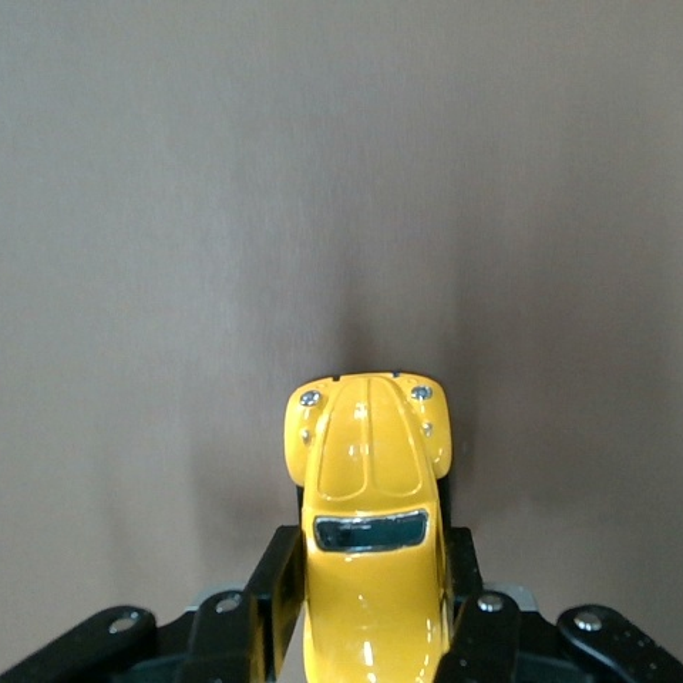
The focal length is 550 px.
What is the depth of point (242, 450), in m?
0.167
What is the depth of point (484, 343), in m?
0.168
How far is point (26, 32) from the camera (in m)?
0.155
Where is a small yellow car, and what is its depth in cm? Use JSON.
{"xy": [366, 434], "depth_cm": 14.7}
